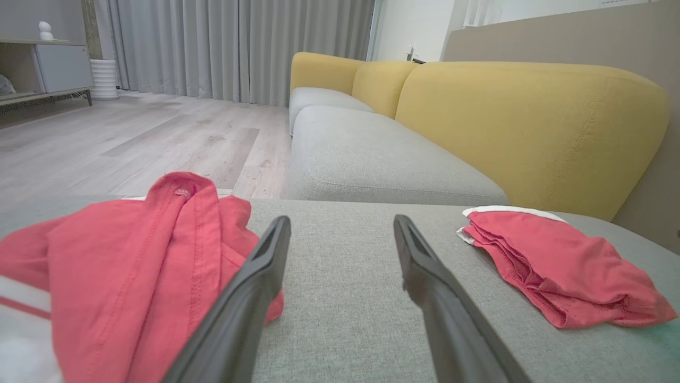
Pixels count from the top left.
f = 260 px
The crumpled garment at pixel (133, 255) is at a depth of 155 millimetres.
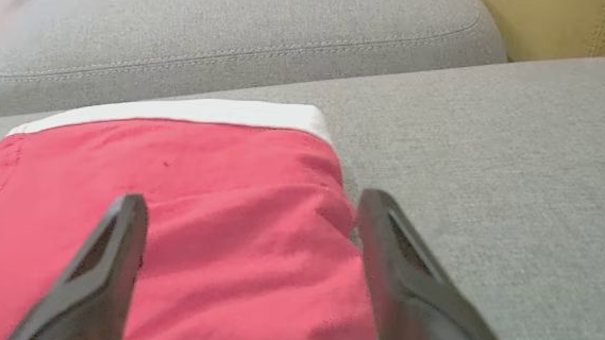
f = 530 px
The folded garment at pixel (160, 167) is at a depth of 210 millimetres.
